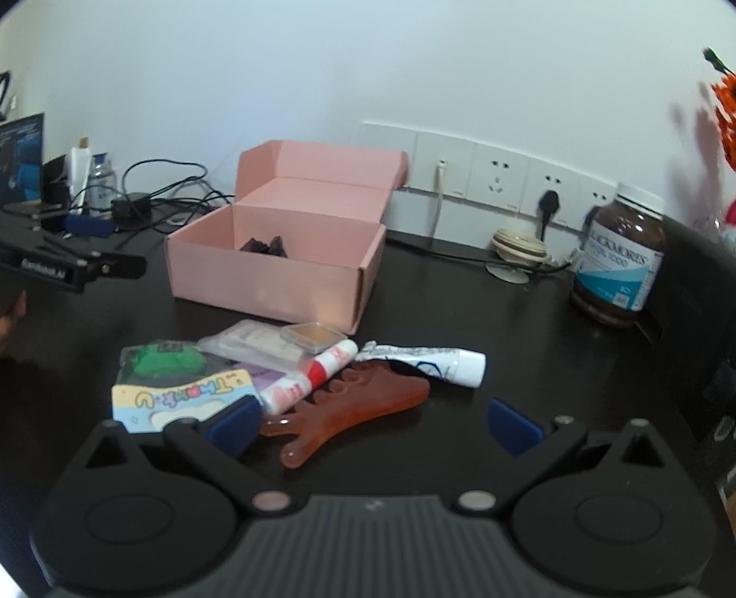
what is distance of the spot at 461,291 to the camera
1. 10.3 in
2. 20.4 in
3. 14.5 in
3. 14.5 in
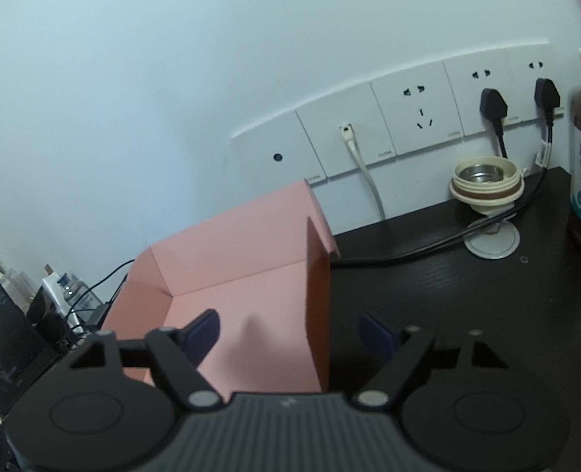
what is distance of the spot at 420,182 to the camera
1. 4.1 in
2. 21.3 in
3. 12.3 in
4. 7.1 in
3. 12.3 in
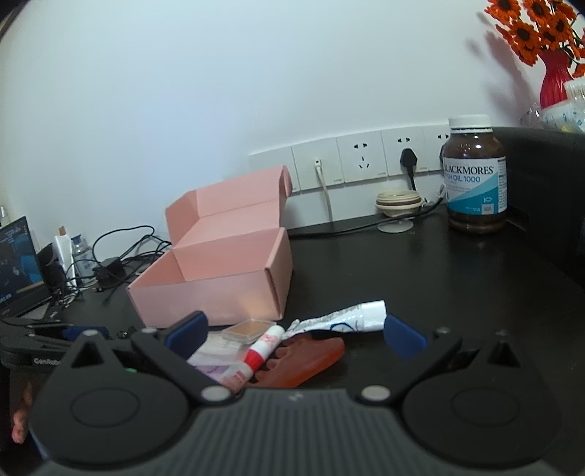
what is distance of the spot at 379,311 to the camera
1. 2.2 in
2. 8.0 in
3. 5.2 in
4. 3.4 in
2. 8.0 in
